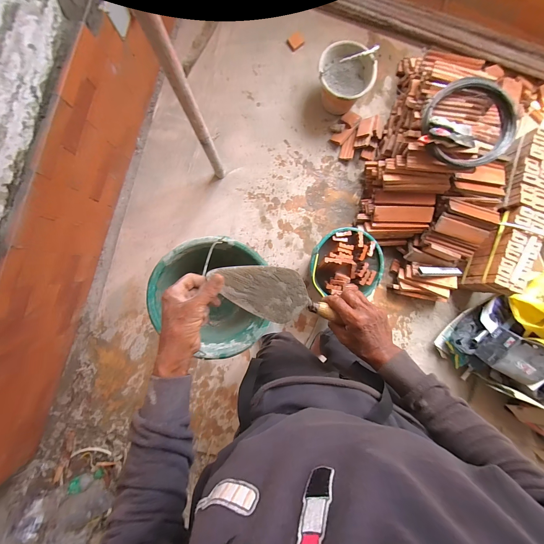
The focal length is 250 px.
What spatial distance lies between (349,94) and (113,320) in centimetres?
143.1

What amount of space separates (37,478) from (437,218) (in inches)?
78.43

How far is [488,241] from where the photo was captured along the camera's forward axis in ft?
3.50

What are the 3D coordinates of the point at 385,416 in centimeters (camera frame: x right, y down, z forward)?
(15.3, 19.5, 34.4)

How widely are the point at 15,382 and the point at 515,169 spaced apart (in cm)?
206.2

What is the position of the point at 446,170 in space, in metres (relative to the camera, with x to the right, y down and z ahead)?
(0.638, -0.371, 0.931)

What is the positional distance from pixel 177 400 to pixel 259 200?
0.99m

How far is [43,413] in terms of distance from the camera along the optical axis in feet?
3.44

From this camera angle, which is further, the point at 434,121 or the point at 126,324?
the point at 126,324

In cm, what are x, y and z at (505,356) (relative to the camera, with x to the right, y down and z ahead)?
(93.2, 33.7, 101.7)

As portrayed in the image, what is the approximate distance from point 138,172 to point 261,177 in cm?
54.7

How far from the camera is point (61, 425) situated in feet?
3.63

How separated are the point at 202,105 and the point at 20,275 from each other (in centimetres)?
98.1

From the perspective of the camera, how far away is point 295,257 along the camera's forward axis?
1.20 metres

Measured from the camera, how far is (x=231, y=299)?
15.64 inches

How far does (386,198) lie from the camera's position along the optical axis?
1095 mm

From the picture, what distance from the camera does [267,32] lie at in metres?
1.14

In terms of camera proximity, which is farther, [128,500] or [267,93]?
[267,93]

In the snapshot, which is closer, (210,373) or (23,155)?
(23,155)

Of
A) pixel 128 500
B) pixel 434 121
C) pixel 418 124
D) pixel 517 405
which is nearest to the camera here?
pixel 128 500

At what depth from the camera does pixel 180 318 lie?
1.130 ft

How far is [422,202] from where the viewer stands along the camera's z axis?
1.04 meters

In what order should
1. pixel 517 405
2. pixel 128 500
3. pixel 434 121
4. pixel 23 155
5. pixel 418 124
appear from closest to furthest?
1. pixel 128 500
2. pixel 23 155
3. pixel 434 121
4. pixel 418 124
5. pixel 517 405
